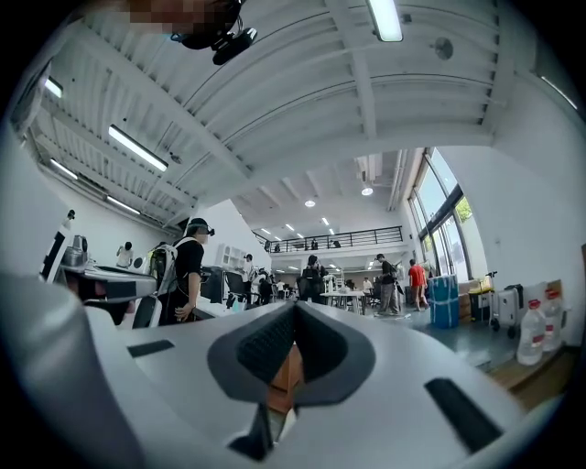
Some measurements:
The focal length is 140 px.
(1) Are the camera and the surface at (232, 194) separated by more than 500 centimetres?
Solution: no
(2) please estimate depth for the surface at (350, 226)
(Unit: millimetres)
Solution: Looks like 6472 millimetres.
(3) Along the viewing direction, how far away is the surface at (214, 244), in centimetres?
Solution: The surface at (214, 244) sits about 372 centimetres away.
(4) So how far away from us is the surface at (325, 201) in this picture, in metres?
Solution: It's roughly 7.09 metres from the lens.
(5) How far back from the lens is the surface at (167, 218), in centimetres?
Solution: It's about 376 centimetres away.
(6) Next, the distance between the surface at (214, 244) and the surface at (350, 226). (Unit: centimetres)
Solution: It comes to 579 centimetres.
